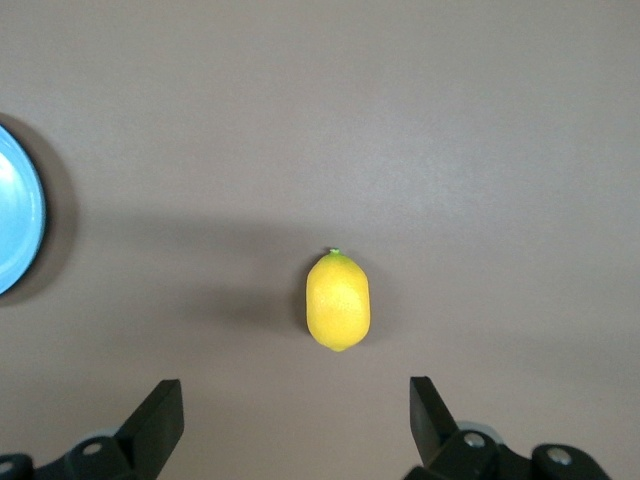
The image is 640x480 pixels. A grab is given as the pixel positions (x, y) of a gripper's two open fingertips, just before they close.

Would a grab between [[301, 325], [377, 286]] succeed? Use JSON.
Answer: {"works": true}

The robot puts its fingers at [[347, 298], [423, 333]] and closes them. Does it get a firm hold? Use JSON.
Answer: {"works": false, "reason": "finger_hits_object"}

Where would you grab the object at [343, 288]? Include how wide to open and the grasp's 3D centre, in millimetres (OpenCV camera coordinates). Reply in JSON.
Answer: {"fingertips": [[296, 299], [379, 299]], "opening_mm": 77, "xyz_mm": [15, 54, 360]}

